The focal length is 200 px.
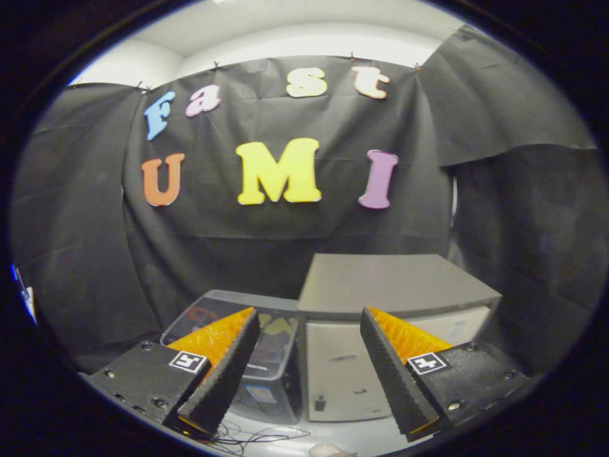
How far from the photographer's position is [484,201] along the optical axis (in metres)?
0.348

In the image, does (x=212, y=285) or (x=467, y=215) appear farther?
(x=212, y=285)

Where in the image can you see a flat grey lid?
(391, 282)

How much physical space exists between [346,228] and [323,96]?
1.371ft

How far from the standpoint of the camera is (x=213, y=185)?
488mm

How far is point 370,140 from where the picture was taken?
1.502ft

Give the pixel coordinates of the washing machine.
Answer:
[349,372]

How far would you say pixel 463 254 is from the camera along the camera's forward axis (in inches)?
17.33

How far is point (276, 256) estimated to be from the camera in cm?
50.9

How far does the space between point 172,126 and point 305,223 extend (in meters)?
0.551

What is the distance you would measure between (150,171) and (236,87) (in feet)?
1.283

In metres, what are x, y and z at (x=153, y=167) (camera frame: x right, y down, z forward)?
(-0.474, -0.218, 0.474)

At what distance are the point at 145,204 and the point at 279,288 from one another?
1.696 feet

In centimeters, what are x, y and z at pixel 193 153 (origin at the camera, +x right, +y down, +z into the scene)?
(-31.4, -24.0, 47.2)

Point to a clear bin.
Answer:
(268, 355)

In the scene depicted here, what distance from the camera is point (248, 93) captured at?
438 millimetres

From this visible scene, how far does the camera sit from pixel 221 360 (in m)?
0.070

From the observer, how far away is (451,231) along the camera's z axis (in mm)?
484

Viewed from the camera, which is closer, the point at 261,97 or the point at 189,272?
the point at 261,97
